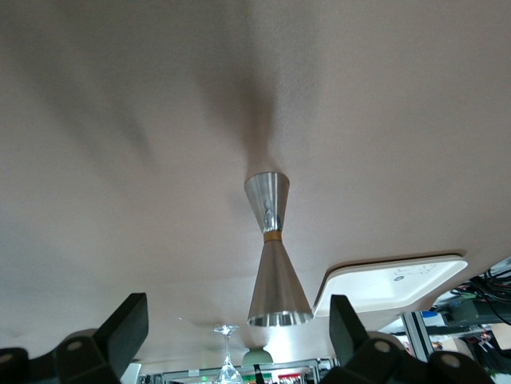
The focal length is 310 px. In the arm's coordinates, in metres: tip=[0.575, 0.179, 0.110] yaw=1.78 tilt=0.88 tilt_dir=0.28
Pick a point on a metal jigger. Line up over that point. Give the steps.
Metal jigger: pixel (279, 300)
Spot straight below the gripper: (227, 147)
Error right in the picture ≈ 0.026 m
Error up in the picture ≈ -0.035 m
Picture right, in the arm's axes = (cos(yaw), sin(yaw)) = (cos(1.78), sin(1.78)) = (-0.208, 0.978)
Picture up, in the arm's axes = (-sin(yaw), cos(yaw)) = (-0.978, -0.208)
Move = error right × picture right + error up × picture up = 0.026 × (-0.208, 0.978) + (-0.035) × (-0.978, -0.208) = (0.029, 0.033) m
Target = tip + move = (0.575, 0.179) + (0.029, 0.033) = (0.604, 0.212) m
Distance to move = √(0.029² + 0.033²) = 0.044 m
Lined up to begin with (within 0.02 m)? 0.044 ≥ 0.02, so no
